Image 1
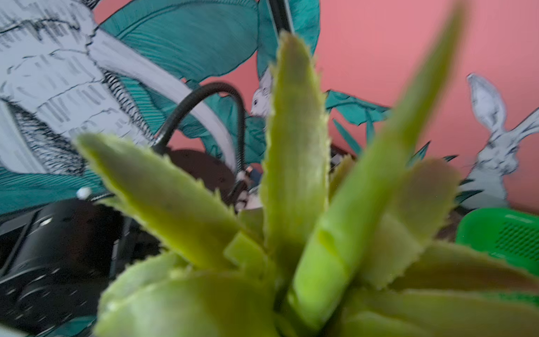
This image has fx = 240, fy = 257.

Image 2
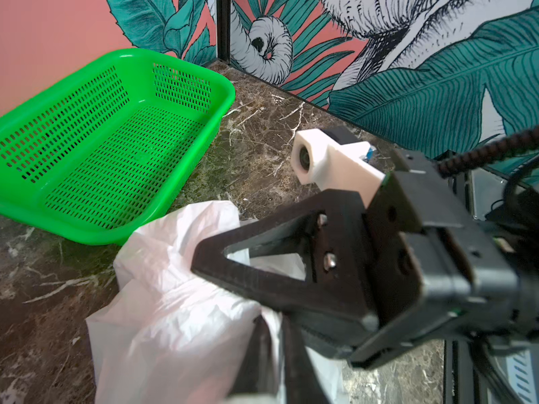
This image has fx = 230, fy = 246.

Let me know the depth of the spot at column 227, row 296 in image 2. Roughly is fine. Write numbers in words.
one hundred nine millimetres

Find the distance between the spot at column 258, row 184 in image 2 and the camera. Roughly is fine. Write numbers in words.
four hundred fifty-seven millimetres

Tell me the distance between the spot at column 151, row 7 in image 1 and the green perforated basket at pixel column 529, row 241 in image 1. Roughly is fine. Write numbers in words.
eight hundred twenty-four millimetres

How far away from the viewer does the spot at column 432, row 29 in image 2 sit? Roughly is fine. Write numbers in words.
four hundred sixty-six millimetres

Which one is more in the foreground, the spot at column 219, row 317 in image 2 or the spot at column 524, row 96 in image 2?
the spot at column 219, row 317 in image 2

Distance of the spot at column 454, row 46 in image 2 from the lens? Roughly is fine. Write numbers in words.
four hundred sixty-six millimetres

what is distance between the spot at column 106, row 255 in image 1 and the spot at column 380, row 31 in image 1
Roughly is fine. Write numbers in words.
five hundred sixty-two millimetres

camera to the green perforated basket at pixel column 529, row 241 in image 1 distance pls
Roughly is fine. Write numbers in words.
three hundred ninety millimetres

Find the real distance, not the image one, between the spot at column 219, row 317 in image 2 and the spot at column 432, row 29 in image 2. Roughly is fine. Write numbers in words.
six hundred fifty millimetres

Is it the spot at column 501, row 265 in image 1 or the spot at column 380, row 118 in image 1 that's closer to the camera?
the spot at column 501, row 265 in image 1

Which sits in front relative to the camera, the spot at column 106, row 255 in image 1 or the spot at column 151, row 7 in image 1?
the spot at column 106, row 255 in image 1

